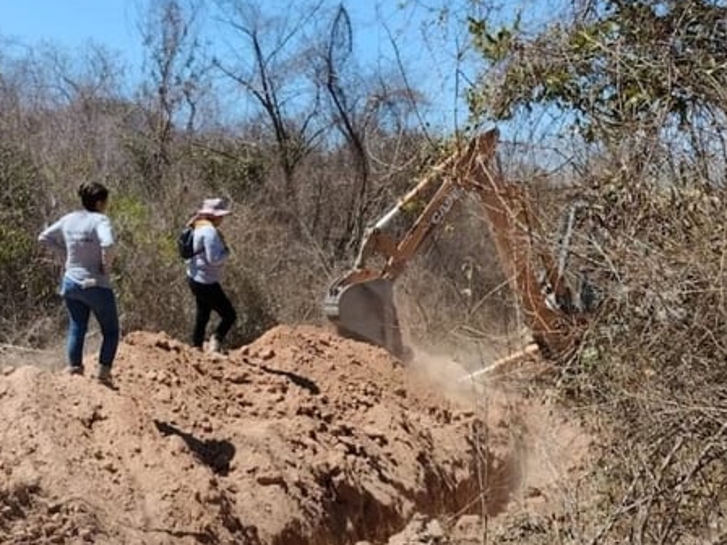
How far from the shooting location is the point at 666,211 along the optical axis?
19.2ft

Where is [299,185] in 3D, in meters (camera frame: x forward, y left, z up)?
(22.36, 1.21, 1.64)

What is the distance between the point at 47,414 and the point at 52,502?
106cm

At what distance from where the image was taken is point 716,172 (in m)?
5.65

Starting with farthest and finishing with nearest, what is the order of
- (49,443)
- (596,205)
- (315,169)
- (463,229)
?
(315,169) > (463,229) > (49,443) > (596,205)

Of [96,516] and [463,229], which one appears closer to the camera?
[96,516]

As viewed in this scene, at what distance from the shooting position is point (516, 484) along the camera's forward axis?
9.76 m

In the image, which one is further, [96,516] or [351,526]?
[351,526]

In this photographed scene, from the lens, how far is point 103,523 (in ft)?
23.2

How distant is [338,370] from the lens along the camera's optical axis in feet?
36.8

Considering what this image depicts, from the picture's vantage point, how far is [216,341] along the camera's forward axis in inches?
441

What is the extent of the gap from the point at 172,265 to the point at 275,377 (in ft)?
20.1

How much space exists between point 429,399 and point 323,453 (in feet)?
8.25

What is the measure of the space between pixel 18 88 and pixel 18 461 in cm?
2207

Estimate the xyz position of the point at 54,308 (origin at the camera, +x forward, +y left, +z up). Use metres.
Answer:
(15.77, 4.17, -0.49)

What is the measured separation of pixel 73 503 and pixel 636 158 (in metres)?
3.86

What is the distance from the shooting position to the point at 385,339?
1206 cm

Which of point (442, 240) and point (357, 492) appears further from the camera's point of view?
point (442, 240)

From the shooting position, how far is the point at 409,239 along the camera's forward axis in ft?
37.8

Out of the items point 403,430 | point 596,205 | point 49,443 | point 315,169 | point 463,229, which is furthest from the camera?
point 315,169

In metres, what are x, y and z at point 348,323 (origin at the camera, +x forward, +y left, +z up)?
(11.80, 0.15, -0.51)

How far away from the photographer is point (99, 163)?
21.0 meters

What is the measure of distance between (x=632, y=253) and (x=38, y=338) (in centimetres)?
1052
